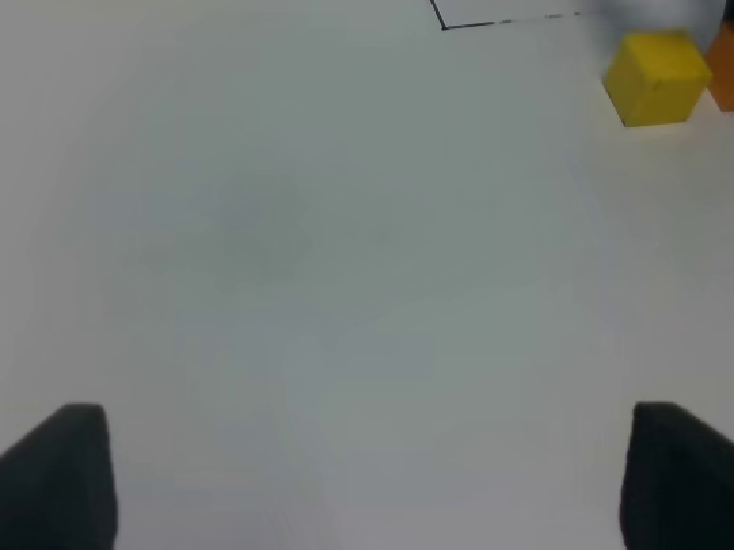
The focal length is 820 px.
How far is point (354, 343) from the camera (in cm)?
39.6
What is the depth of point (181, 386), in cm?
37.9
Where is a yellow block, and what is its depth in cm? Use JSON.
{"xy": [660, 75], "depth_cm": 46.0}
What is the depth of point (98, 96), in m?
0.485
